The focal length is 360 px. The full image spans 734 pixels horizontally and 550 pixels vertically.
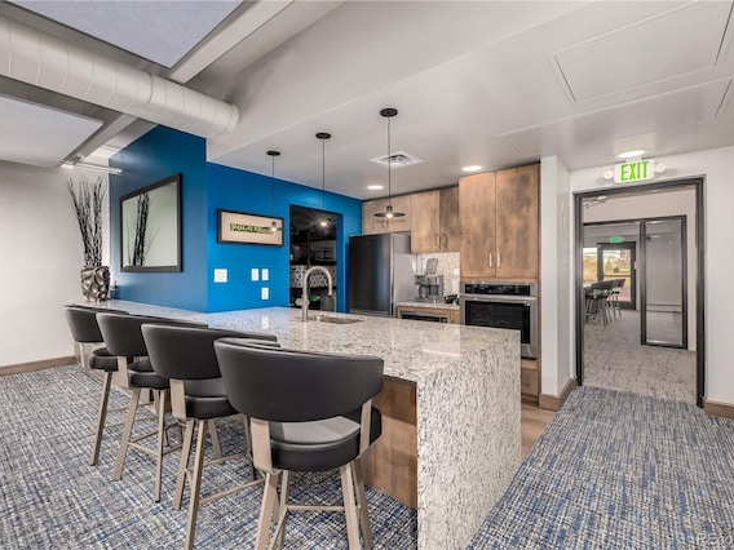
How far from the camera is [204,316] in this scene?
306 centimetres

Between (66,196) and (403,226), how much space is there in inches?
178

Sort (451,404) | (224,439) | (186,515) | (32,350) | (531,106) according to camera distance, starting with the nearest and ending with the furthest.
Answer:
(451,404) → (186,515) → (531,106) → (224,439) → (32,350)

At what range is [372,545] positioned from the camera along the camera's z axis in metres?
1.57

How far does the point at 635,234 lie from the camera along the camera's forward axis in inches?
273

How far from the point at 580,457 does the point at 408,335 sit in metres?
1.49

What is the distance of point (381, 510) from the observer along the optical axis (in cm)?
184

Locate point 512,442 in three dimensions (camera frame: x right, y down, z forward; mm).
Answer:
(829, 956, 2052)

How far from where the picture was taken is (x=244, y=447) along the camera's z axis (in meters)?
2.50

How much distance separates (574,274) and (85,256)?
6023 millimetres

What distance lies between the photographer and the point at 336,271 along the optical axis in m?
4.95

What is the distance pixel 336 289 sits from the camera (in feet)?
16.3

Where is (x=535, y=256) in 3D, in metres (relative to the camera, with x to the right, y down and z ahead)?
(1.59, -0.18, 3.38)

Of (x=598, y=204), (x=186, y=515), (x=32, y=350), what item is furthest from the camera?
(x=598, y=204)

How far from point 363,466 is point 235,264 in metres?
2.28

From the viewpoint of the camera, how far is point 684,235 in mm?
5180

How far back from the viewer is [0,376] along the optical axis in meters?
4.28

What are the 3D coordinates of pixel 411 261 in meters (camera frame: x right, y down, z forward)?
(0.60, -0.18, 4.82)

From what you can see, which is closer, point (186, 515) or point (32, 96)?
point (186, 515)

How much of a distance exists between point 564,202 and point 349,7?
2.61 m

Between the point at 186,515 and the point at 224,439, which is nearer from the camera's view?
the point at 186,515

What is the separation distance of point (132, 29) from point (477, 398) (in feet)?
8.45

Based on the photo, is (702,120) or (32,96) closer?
(702,120)
